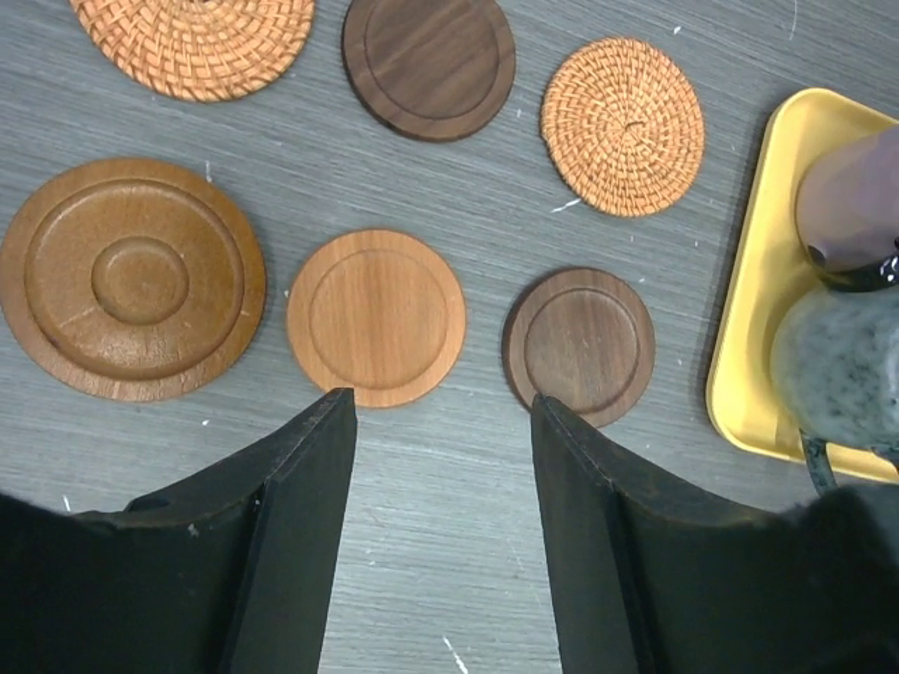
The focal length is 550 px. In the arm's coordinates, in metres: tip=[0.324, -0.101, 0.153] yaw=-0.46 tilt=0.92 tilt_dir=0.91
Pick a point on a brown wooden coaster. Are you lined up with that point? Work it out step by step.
Brown wooden coaster: at (132, 267)
Going straight down, the gripper lands at: (375, 376)
Gap right in the picture ≈ -0.113 m
Gap up in the picture ≈ 0.049 m
Picture right, in the arm's axes = (cos(yaw), sin(yaw)) = (cos(-0.46), sin(-0.46)) = (0.896, -0.444)
Picture up, in the arm's axes = (-sin(yaw), cos(yaw)) = (0.444, 0.896)
Move = gap right · picture right + gap up · picture up = -0.113 · (0.896, -0.444) + 0.049 · (0.444, 0.896) = (-0.079, 0.094) m
Goal = tip + move = (0.324, -0.101) + (-0.079, 0.094) = (0.245, -0.007) m
Distance to move = √((-0.079)² + 0.094²) = 0.123 m
Lined up (within 0.02 m)? 0.123 ≥ 0.02, so no
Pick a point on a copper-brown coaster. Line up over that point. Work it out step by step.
Copper-brown coaster: at (622, 129)
Going straight down, the gripper lands at: (375, 376)
Gap right in the picture ≈ 0.133 m
Gap up in the picture ≈ 0.136 m
Picture right, in the arm's axes = (cos(yaw), sin(yaw)) = (cos(-0.46), sin(-0.46)) = (0.896, -0.444)
Picture up, in the arm's axes = (-sin(yaw), cos(yaw)) = (0.444, 0.896)
Move = gap right · picture right + gap up · picture up = 0.133 · (0.896, -0.444) + 0.136 · (0.444, 0.896) = (0.180, 0.063) m
Goal = tip + move = (0.324, -0.101) + (0.180, 0.063) = (0.504, -0.038) m
Distance to move = √(0.180² + 0.063²) = 0.191 m
Lined up before the move (within 0.02 m)? 0.191 ≥ 0.02, so no
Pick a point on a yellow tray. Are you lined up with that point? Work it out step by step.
Yellow tray: at (816, 120)
Going straight down, the gripper lands at: (375, 376)
Gap right in the picture ≈ 0.268 m
Gap up in the picture ≈ 0.158 m
Picture right, in the arm's axes = (cos(yaw), sin(yaw)) = (cos(-0.46), sin(-0.46)) = (0.896, -0.444)
Picture up, in the arm's axes = (-sin(yaw), cos(yaw)) = (0.444, 0.896)
Move = gap right · picture right + gap up · picture up = 0.268 · (0.896, -0.444) + 0.158 · (0.444, 0.896) = (0.310, 0.023) m
Goal = tip + move = (0.324, -0.101) + (0.310, 0.023) = (0.634, -0.078) m
Distance to move = √(0.310² + 0.023²) = 0.311 m
Lined up (within 0.02 m)? 0.311 ≥ 0.02, so no
